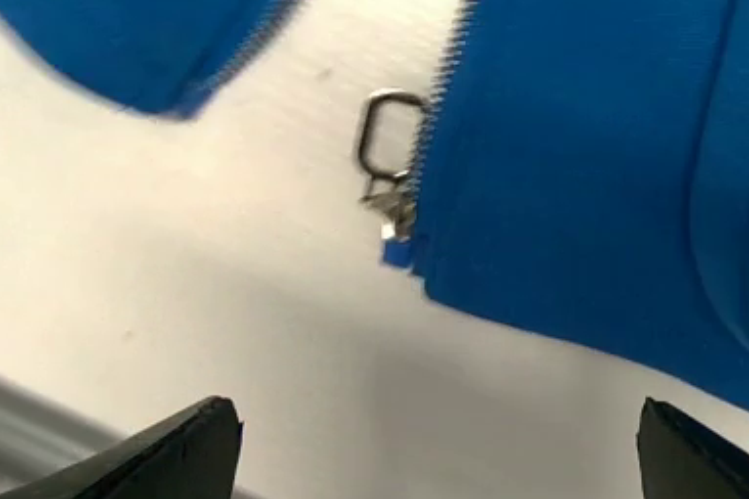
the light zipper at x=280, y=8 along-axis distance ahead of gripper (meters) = 0.103
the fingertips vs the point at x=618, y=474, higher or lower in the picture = higher
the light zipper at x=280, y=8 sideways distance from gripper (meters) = 0.042 to the left
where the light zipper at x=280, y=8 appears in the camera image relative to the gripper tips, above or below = above
